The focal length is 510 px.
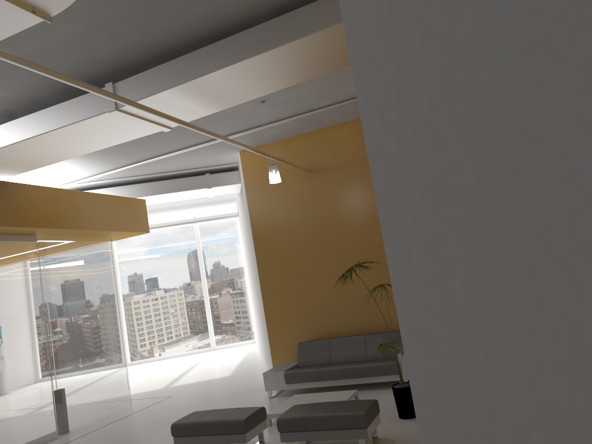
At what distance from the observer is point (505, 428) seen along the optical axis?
115 centimetres

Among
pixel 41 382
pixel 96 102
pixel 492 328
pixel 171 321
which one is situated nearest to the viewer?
pixel 492 328

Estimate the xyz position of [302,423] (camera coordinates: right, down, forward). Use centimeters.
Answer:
(7, 212, 539)

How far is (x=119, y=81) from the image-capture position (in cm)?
611

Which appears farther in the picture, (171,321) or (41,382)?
(171,321)

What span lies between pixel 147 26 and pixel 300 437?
4468 millimetres

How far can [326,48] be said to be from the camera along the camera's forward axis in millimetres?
5181

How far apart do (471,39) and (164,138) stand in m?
7.94

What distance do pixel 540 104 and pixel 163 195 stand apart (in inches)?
420

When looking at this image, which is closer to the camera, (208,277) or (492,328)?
(492,328)

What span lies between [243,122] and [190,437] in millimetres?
4783

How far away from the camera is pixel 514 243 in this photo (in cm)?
100

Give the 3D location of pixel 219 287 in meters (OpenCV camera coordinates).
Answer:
(-2.63, 2.25, 17.58)

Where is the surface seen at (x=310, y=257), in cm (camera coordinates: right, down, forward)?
(27, 65, 939)

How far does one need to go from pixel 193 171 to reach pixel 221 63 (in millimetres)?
6074

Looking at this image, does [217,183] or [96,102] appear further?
[217,183]

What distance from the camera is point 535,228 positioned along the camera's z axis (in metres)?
0.93

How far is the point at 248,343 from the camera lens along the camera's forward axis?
1741cm

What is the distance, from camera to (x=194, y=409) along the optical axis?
8616 millimetres

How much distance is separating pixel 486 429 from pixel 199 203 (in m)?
14.1

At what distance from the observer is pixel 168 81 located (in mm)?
5422

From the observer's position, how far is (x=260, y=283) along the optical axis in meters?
9.76

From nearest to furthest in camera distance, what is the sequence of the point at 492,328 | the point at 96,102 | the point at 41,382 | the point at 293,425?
1. the point at 492,328
2. the point at 293,425
3. the point at 96,102
4. the point at 41,382
